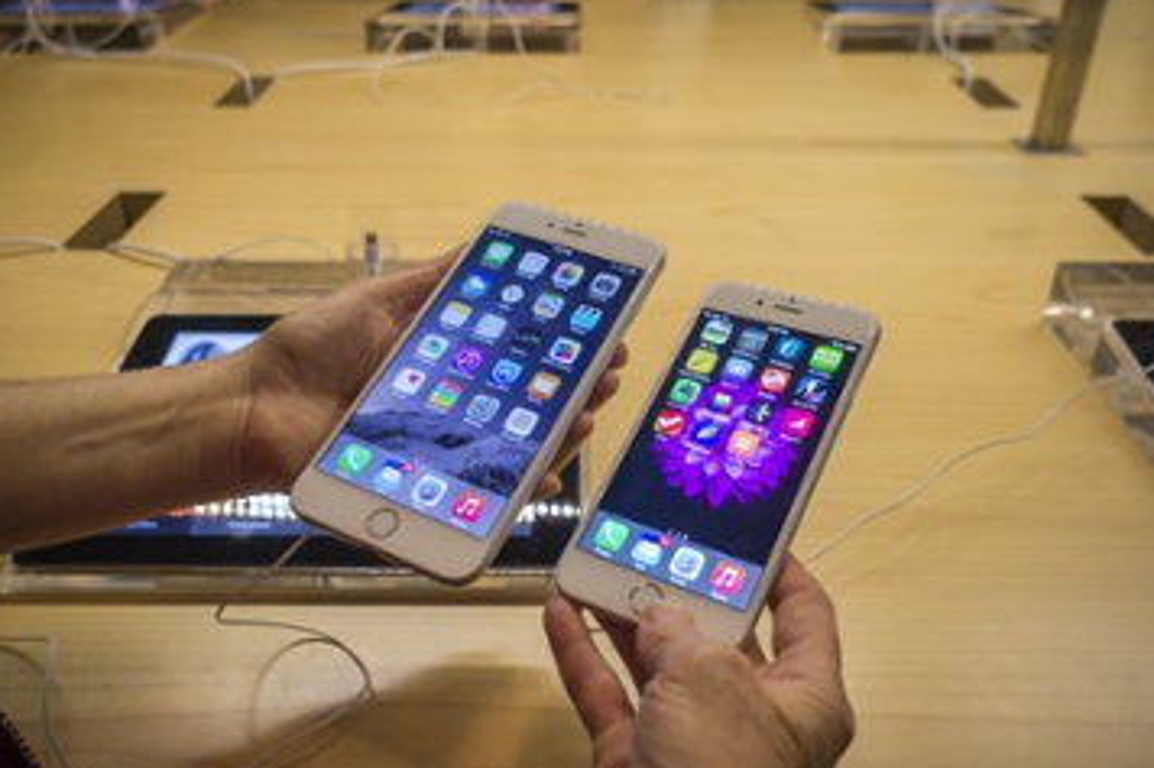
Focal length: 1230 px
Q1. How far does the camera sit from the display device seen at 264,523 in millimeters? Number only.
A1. 519

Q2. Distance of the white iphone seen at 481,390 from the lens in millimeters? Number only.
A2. 516

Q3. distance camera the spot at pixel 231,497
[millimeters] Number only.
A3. 532

